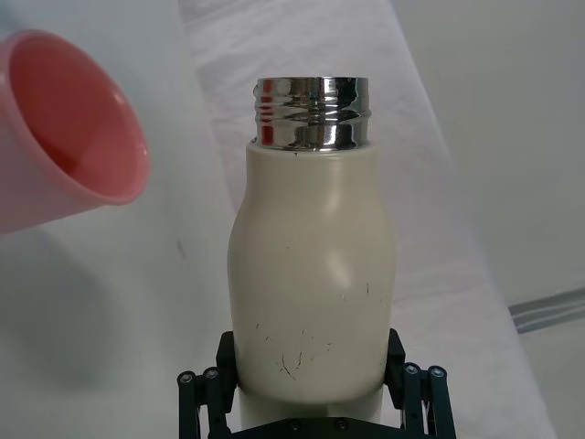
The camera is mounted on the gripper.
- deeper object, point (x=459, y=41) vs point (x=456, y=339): point (x=459, y=41)
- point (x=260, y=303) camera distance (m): 0.13
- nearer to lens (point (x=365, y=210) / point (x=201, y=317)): point (x=365, y=210)
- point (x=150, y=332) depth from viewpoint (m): 0.26
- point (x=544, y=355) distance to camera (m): 0.66
